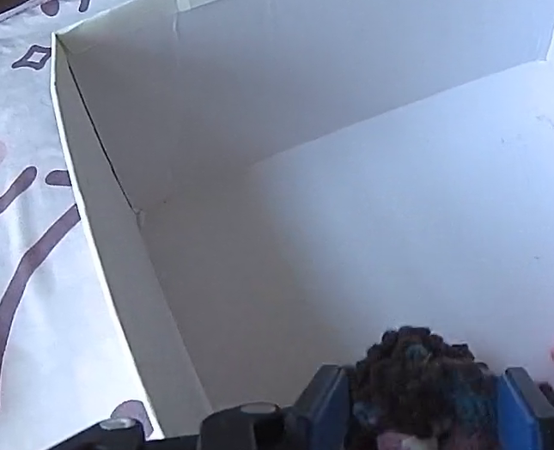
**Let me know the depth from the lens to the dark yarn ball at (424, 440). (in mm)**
180mm

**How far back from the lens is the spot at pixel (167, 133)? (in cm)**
29.1cm

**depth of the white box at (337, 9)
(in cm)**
27.6cm

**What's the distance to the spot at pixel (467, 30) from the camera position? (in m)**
0.316m

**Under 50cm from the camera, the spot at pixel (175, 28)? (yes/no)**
yes

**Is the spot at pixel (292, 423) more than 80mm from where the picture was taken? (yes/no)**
yes

